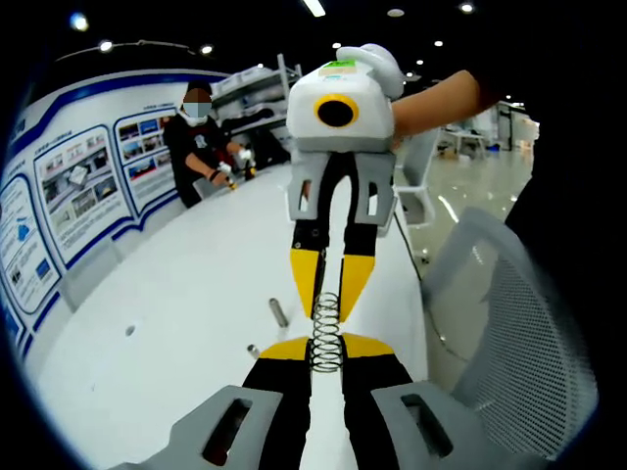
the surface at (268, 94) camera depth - 276.5 cm
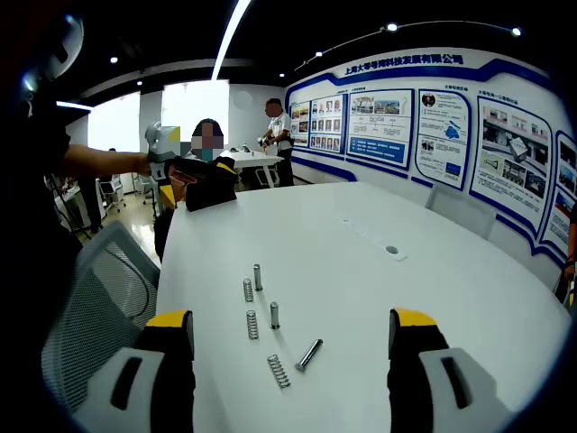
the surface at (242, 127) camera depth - 426.4 cm
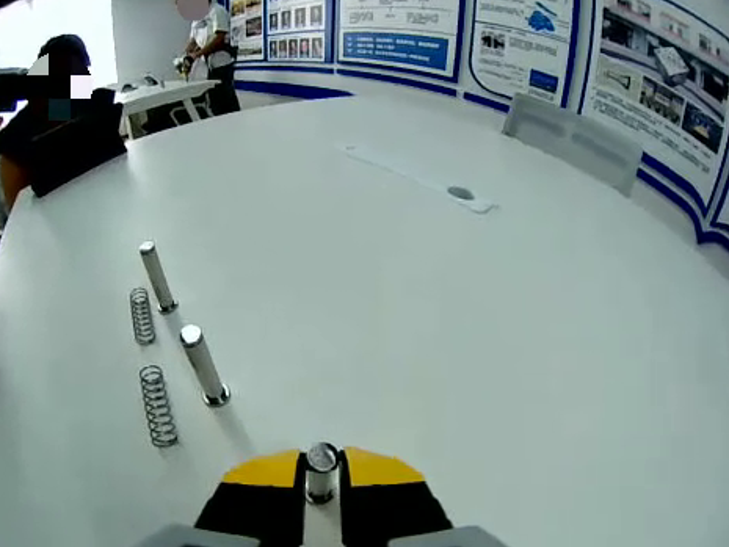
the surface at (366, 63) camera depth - 236.9 cm
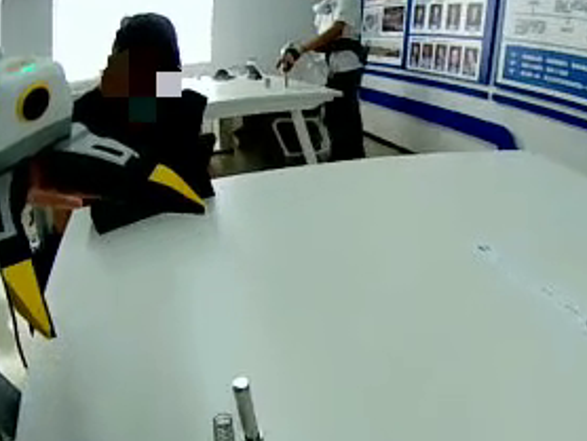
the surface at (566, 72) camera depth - 214.5 cm
